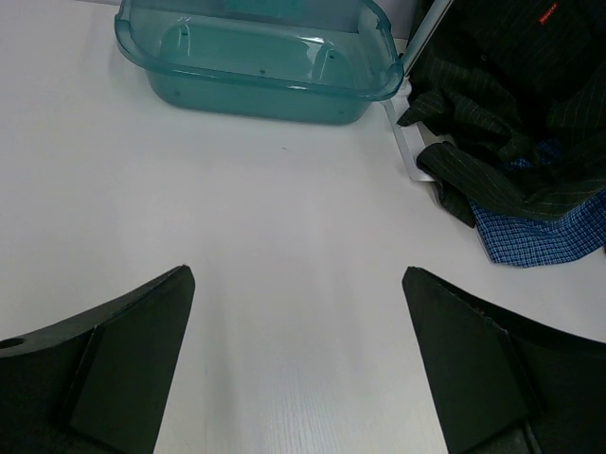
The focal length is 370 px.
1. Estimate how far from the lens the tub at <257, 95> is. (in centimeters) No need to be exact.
45
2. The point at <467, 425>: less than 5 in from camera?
yes
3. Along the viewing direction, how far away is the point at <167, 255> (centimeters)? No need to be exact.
39
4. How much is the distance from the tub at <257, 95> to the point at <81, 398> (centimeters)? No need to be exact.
43
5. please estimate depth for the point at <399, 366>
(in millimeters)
386
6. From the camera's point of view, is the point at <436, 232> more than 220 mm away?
yes
